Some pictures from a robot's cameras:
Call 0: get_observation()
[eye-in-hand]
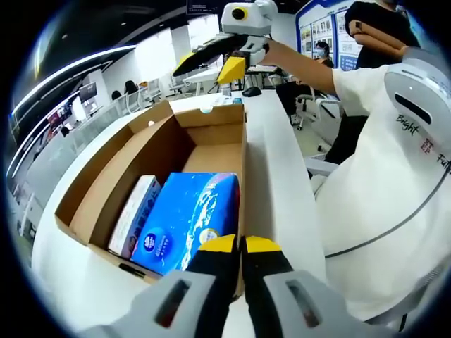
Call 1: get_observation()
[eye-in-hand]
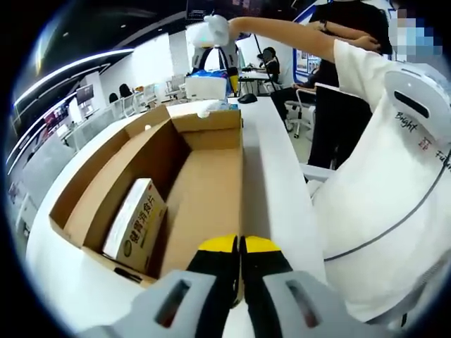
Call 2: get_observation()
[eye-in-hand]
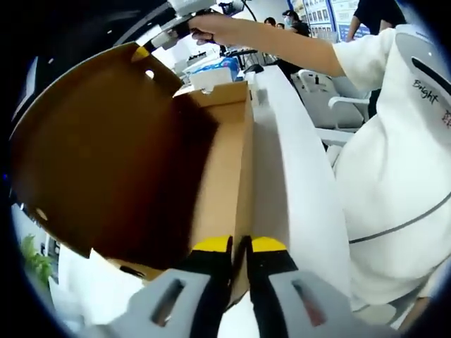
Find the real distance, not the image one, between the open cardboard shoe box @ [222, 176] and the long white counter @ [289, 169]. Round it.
10 cm
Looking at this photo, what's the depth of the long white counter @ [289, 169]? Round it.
20 cm
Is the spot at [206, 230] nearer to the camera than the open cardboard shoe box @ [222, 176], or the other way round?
The spot at [206, 230]
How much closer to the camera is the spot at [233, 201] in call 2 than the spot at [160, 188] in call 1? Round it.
6 cm
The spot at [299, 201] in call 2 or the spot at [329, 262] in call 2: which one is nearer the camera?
The spot at [329, 262] in call 2
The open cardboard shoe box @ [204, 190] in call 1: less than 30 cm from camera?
Yes
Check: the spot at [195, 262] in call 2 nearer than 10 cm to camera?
Yes
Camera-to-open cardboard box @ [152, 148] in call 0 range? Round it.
22 cm
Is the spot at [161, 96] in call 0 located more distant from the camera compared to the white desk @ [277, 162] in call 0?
Yes
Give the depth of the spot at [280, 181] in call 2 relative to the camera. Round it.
20 cm
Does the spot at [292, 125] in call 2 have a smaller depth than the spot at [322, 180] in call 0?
Yes
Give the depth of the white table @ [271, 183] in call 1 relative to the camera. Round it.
25 cm
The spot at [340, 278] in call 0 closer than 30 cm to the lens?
Yes
